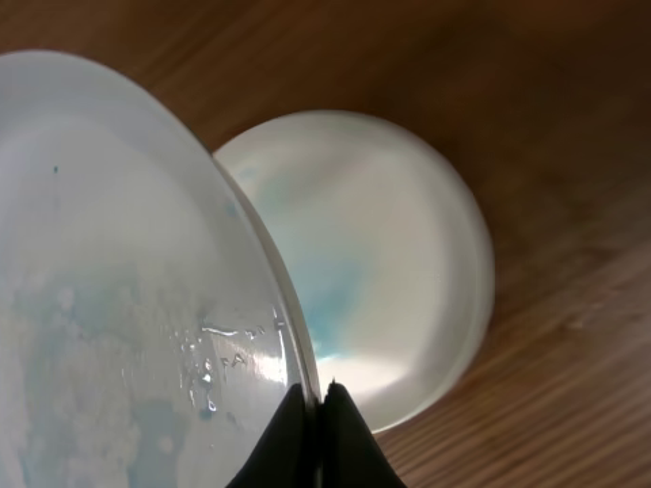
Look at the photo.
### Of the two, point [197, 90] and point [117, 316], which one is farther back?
point [197, 90]

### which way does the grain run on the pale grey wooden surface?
the wooden surface is actually brown, not pale grey, and its grain runs diagonally.

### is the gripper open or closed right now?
it's closed on the rim of a white dish.

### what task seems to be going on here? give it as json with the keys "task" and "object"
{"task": "lifting or moving a wet dish", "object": "white plate with bluish residue"}

